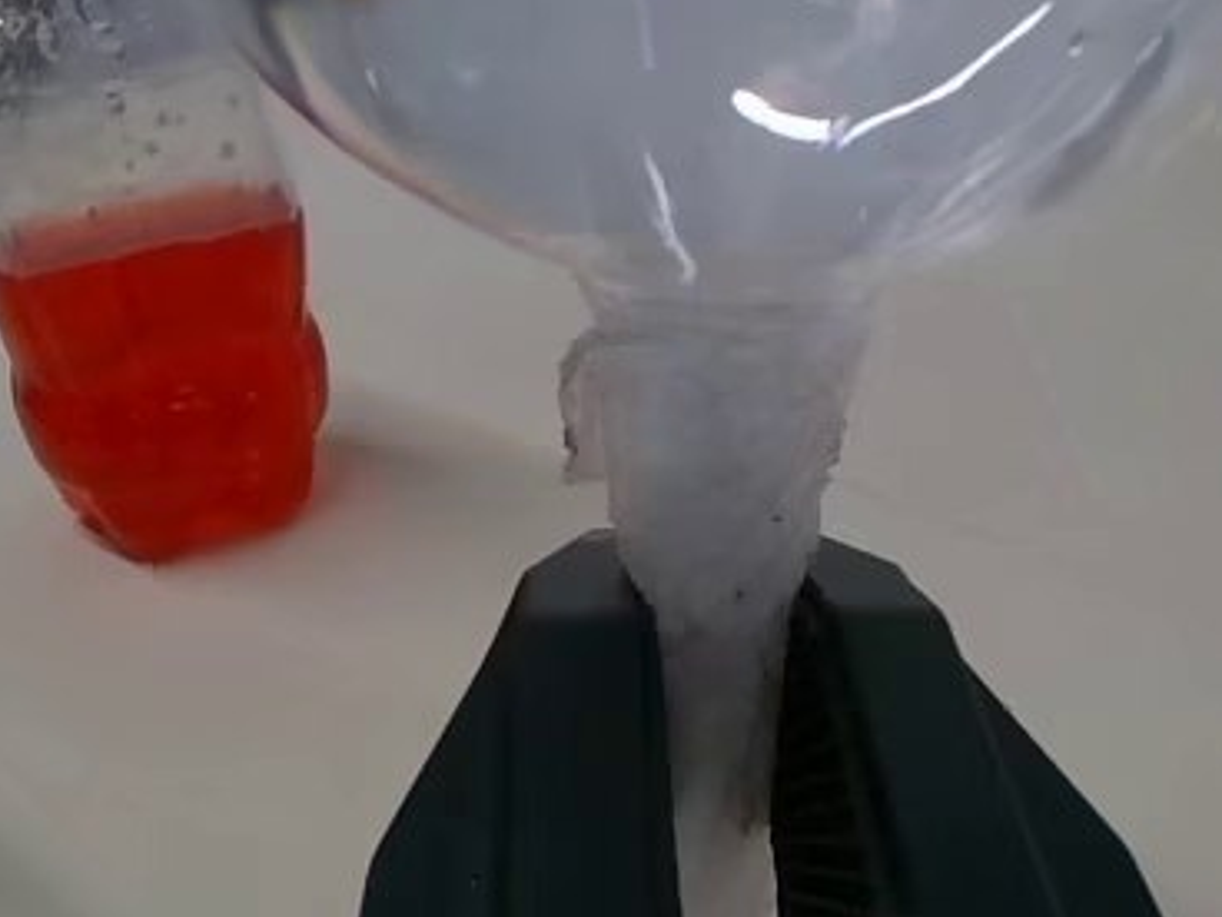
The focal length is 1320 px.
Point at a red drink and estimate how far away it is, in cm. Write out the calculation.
Pixel: (167, 360)
Edge pixels: (133, 204), (209, 544)
Size in pixels = √((209 − 133)² + (544 − 204)²) = 348 px
Physical size ≈ 7.4 cm
Distance from the camera = focal length × physical size ÷ size in pixels = 1320 × 7.4 ÷ 348 = 28.1 cm
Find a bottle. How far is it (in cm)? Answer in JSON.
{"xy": [124, 187], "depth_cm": 24.9}
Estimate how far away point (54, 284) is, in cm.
25.2
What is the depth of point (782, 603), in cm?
8.1
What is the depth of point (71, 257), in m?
0.25
